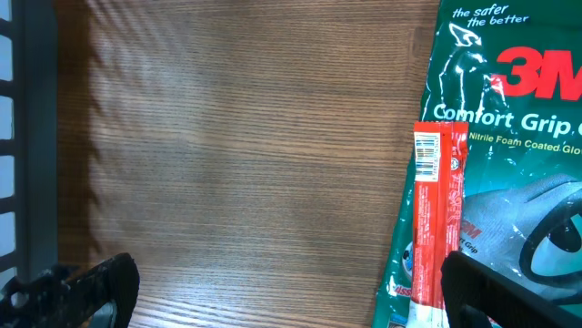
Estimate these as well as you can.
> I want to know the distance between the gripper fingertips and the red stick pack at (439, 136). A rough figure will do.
About 6 in.
